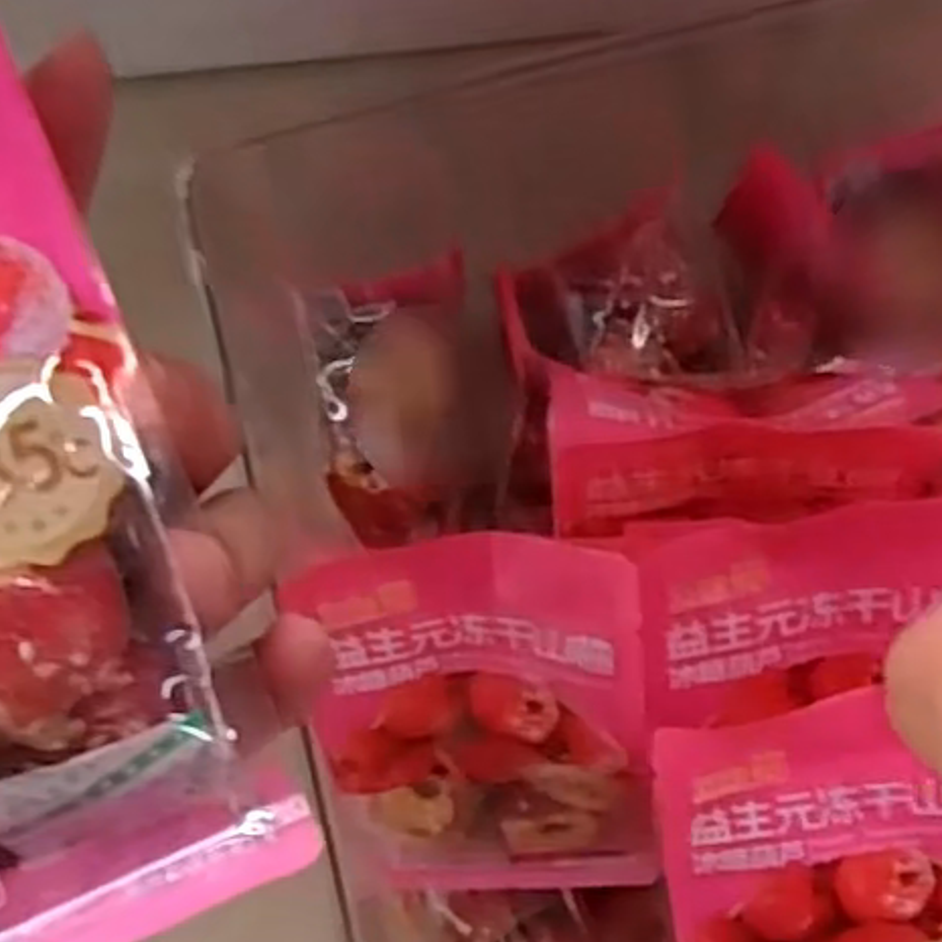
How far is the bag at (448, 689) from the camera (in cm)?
31.7
